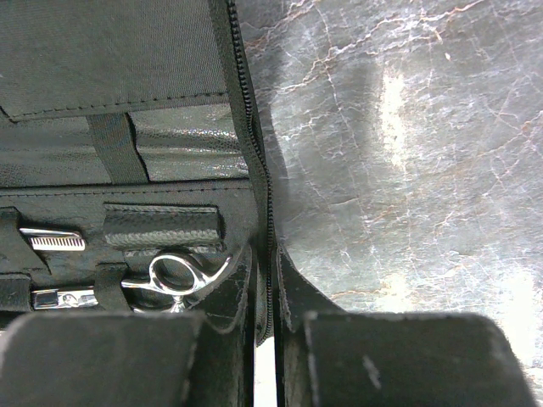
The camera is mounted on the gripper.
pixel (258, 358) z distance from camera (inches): 7.6
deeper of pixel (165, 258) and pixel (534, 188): pixel (165, 258)
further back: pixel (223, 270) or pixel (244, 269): pixel (223, 270)
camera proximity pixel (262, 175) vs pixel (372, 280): pixel (262, 175)
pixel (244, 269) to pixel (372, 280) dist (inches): 2.8
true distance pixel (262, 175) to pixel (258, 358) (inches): 4.7
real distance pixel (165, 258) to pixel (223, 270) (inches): 1.1
